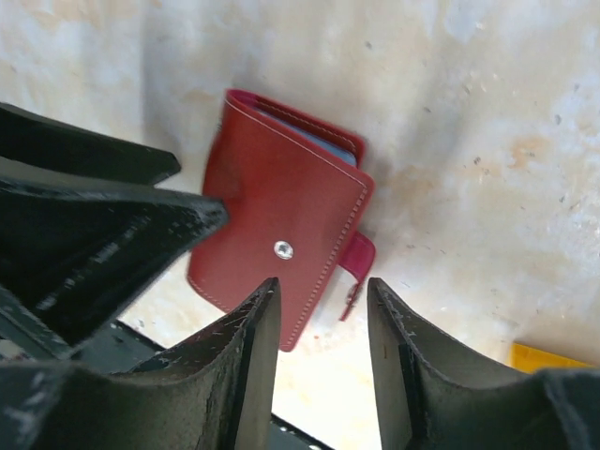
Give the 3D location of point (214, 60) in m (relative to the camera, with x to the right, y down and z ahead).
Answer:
(-0.041, -0.079, 0.199)

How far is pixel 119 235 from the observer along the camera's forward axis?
15.7cm

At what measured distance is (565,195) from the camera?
0.484 feet

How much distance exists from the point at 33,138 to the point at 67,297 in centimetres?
7.8

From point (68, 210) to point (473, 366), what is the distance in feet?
0.437

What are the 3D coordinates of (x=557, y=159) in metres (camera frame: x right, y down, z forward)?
(0.098, -0.025, 0.145)

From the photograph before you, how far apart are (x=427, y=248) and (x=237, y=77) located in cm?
12.0

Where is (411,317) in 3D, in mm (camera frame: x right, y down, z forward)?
(28, 23, 100)

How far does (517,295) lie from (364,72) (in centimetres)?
11.7

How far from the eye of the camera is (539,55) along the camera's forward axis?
0.137 metres

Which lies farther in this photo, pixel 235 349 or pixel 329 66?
pixel 329 66

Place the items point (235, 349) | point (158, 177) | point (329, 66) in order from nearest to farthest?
1. point (235, 349)
2. point (329, 66)
3. point (158, 177)

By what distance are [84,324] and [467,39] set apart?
17.8 cm

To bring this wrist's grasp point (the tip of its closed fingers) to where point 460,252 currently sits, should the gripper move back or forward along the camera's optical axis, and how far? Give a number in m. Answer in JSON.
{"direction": "forward", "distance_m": 0.026}

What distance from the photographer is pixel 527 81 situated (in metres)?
0.142

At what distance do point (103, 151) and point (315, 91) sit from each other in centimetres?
10.5

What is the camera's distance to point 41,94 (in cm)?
26.3

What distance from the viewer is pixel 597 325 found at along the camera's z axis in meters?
0.157

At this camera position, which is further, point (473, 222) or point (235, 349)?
point (473, 222)

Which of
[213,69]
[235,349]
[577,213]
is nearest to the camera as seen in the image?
[235,349]

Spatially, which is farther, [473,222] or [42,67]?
[42,67]

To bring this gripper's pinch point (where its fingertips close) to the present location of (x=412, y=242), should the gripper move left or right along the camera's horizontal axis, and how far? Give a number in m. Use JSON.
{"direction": "right", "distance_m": 0.043}

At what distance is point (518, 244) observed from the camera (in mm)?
161

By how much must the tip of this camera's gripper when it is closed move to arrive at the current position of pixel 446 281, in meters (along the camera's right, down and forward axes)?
(0.059, 0.005, 0.033)

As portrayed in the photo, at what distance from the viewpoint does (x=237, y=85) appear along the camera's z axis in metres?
0.198

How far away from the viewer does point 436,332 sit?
0.091 metres

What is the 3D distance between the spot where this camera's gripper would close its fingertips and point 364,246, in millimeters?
50
